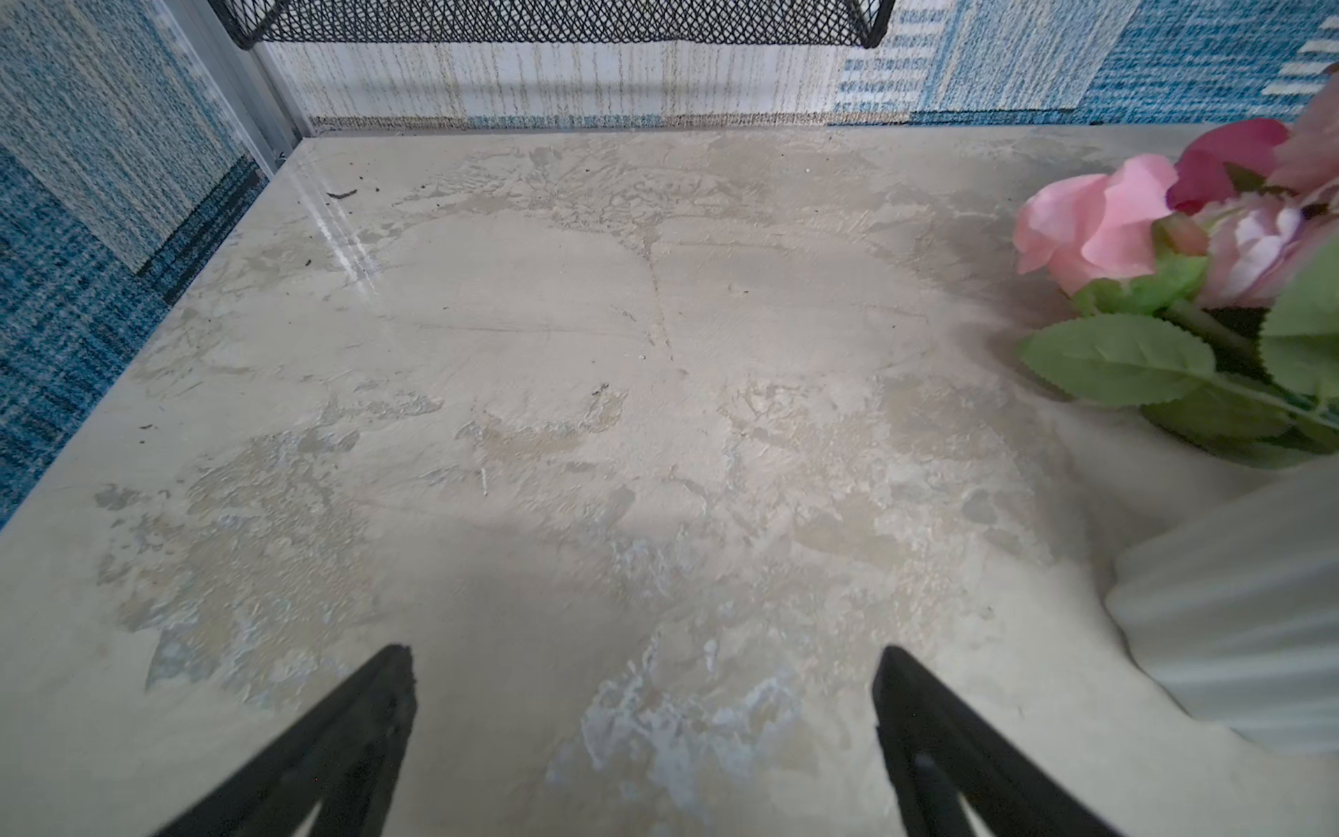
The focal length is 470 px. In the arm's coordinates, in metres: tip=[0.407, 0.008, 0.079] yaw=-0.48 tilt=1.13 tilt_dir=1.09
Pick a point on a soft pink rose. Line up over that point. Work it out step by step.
Soft pink rose: at (1093, 225)
Spot straight below the gripper: (649, 713)
Offset right in the picture ≈ 0.172 m
Offset up in the picture ≈ 0.142 m
Picture right, in the arm's axes = (cos(yaw), sin(yaw)) = (cos(-0.48), sin(-0.48)) = (0.887, -0.462)
Picture up, in the arm's axes = (-sin(yaw), cos(yaw)) = (0.462, 0.887)
Move = offset right * picture right + offset up * picture up = 0.172 * (0.887, -0.462) + 0.142 * (0.462, 0.887) = (0.218, 0.046) m
Goal = tip + move = (0.407, 0.008) + (0.218, 0.046) = (0.625, 0.054) m
Length of the move = sqrt(0.218^2 + 0.046^2) = 0.223 m
Lined up to begin with (within 0.02 m)? 0.223 >= 0.02, so no
